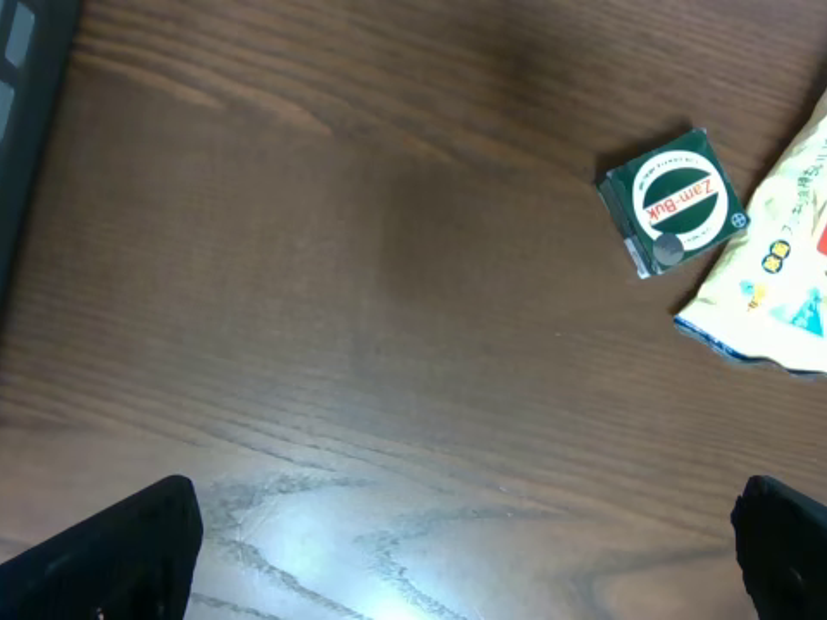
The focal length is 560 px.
Would you be wrong to say the green packet at pixel x=667, y=192 is in neither the centre nor the right of the picture? -> Yes.
Say the green packet at pixel x=667, y=192 is blown rightward. Does it drift toward the edge or the middle of the image? -> The edge.
